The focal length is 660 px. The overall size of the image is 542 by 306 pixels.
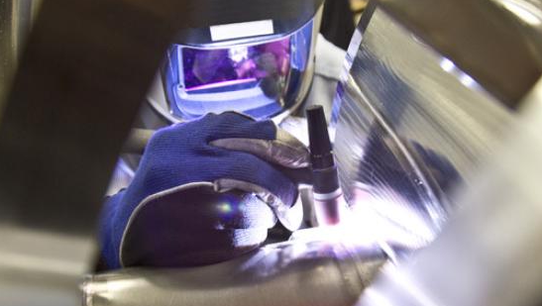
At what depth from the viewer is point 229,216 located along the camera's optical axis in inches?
19.0

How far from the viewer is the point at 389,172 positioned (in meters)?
0.48

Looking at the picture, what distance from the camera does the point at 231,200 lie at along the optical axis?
1.60 ft

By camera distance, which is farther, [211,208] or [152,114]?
[152,114]

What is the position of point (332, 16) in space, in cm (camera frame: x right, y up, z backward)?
(8, 18, -87)

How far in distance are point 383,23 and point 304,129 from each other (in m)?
0.34

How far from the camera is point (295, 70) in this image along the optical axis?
33.5 inches

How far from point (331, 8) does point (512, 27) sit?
2.22 feet

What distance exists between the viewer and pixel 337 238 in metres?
0.49

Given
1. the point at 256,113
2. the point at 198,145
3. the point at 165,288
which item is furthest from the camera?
the point at 256,113

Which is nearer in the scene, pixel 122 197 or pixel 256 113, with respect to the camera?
pixel 122 197

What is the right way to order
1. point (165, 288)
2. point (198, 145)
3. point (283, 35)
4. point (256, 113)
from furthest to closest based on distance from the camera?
point (256, 113), point (283, 35), point (198, 145), point (165, 288)

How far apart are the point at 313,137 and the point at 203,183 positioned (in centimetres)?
13

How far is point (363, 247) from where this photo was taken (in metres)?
0.47

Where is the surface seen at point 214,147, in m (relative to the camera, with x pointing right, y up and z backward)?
(-0.04, 0.00, -0.52)

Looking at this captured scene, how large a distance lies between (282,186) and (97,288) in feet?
0.54

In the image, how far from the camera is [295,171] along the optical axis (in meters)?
0.56

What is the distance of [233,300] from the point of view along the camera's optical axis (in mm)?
417

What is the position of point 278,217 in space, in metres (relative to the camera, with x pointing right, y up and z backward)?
(0.01, -0.05, -0.53)

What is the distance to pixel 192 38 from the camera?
686 millimetres

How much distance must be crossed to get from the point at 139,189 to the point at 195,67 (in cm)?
33

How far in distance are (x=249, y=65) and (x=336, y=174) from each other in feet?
0.99

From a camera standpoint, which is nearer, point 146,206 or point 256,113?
point 146,206
